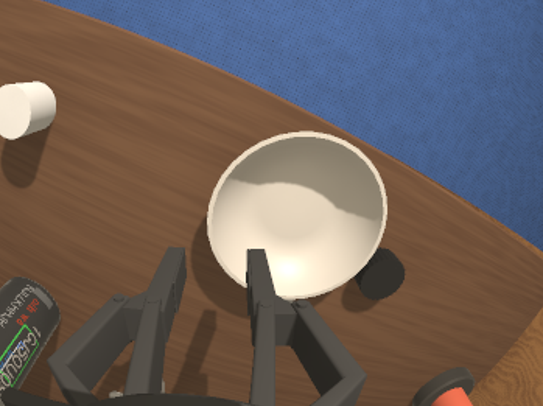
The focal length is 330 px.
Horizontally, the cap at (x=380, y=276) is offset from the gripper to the right.
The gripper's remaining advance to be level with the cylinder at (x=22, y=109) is 2.8 cm.
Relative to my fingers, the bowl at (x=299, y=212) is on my right.
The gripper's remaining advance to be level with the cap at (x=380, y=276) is 4.6 cm.
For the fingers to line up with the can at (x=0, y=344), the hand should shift 16.7 cm left.
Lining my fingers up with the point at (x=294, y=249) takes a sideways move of 5.5 cm right.
